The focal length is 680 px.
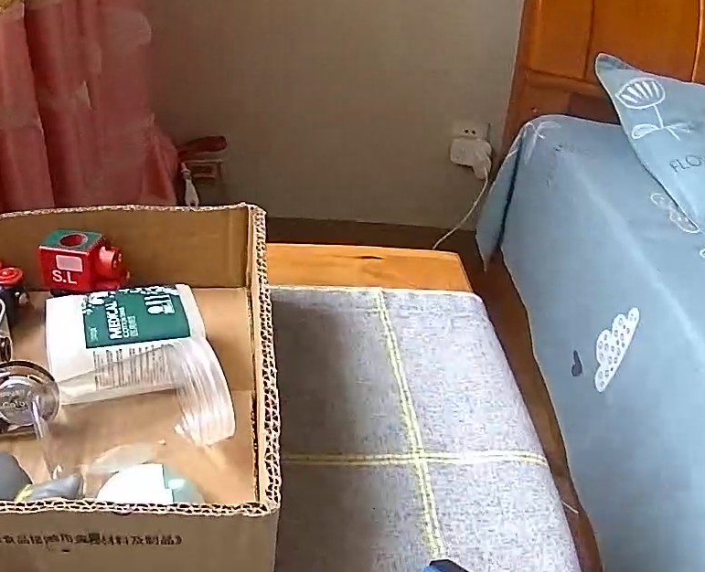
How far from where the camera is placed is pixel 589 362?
95.5cm

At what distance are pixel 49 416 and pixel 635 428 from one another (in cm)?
72.1

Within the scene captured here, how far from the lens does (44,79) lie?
753 millimetres

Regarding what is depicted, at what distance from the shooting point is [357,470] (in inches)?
14.06

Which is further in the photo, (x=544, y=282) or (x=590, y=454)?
(x=544, y=282)

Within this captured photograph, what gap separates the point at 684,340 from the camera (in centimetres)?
73.2

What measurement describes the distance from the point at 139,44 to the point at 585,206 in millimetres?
747

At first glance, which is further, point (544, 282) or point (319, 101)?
point (319, 101)

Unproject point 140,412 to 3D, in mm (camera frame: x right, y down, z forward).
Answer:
(-112, 66, 343)

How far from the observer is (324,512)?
330 millimetres

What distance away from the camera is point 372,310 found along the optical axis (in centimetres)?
47.9

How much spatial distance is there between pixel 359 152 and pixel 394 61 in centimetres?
22.4

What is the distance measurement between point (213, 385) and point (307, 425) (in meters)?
0.071

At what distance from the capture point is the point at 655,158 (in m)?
1.081

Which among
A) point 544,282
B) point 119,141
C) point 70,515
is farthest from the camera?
point 544,282

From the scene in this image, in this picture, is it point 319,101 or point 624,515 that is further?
point 319,101

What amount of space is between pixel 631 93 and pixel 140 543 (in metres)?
1.207

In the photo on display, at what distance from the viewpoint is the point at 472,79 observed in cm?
142.5

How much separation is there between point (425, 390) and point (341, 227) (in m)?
1.189

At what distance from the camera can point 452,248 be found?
1548 mm

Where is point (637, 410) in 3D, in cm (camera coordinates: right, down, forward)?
(37.0, 14.2, 80.8)

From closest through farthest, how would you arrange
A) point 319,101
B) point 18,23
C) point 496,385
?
point 496,385 < point 18,23 < point 319,101

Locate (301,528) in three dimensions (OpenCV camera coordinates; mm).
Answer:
(-23, 119, 319)
